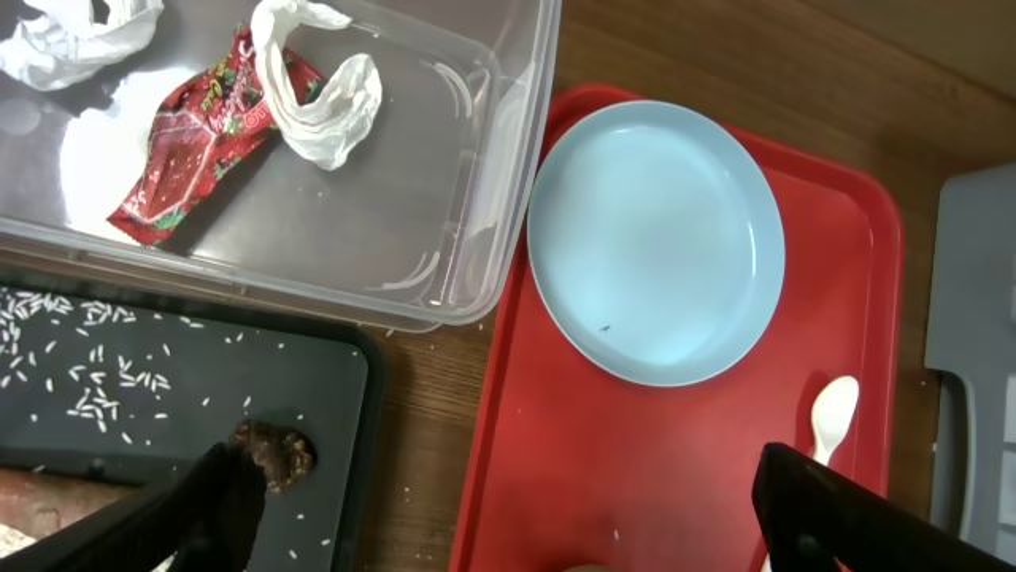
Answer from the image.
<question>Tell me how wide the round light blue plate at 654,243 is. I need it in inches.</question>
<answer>7.3in.</answer>
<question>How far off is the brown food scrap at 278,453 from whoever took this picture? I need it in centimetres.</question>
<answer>26.4cm.</answer>
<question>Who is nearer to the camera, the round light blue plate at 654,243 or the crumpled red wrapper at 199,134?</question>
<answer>The crumpled red wrapper.</answer>
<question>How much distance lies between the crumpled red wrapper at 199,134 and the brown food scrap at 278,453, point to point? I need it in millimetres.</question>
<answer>172mm.</answer>
